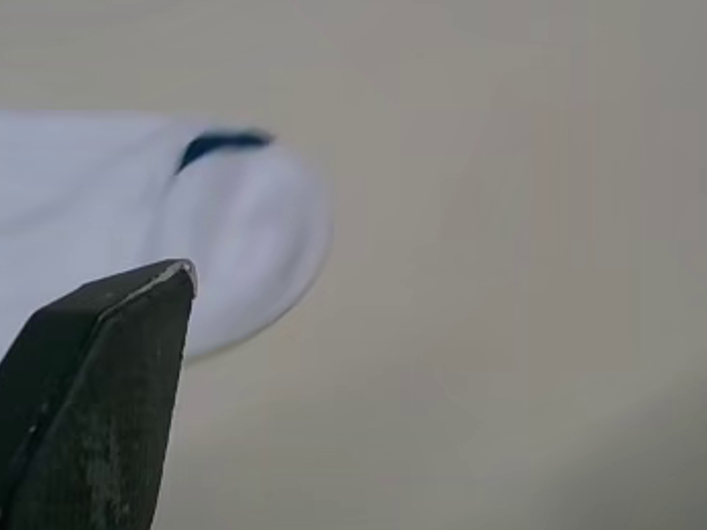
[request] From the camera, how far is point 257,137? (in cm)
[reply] About 21.2 cm.
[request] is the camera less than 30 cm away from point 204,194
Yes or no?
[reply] yes
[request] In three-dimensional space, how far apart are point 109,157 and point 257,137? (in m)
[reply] Estimated: 0.039 m.
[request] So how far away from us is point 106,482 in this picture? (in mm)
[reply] It's about 74 mm away.
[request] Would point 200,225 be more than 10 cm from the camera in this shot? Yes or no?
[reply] yes
